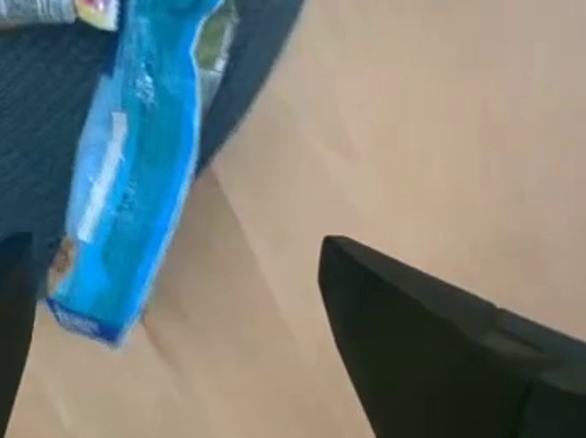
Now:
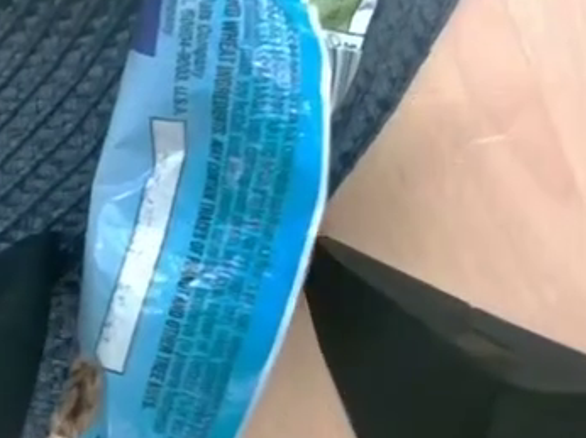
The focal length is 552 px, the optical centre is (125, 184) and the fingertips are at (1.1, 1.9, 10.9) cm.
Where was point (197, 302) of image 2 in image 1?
[130, 208]
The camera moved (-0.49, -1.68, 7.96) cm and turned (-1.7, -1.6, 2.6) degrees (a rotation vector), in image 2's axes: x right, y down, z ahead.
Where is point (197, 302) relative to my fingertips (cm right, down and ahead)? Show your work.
In image 1: (130, 208)
Lens distortion: small
With the camera's turn undone = (130, 208) rotated by (1.7, 1.6, -2.6) degrees = (146, 191)
Parallax in y = 191 − 302 = -111 px
Pixels from centre = 191 − 184 = 7 px
Depth = (focal length × move down − pixels from centre × move ahead) / parallax = (552 × (-1.68) − 7 × 7.96) / (-111) = (-927.36 − 55.72) / (-111) = -983.08 / (-111) = 8.9 cm
Right of the camera = (x − centre x) × depth / focal length = (197 − 125) × 8.9 / 552 = 1.2 cm
Down from the camera = (y − centre y) × depth / focal length = (302 − 184) × 8.9 / 552 = 1.9 cm
From the fingertips = (right, down, depth) − fingertips = (1.2, 1.9, 8.9) − (1.1, 1.9, 10.9) = (0.1, 0.0, -2.0) cm
Is that point where the fingertips would close? yes
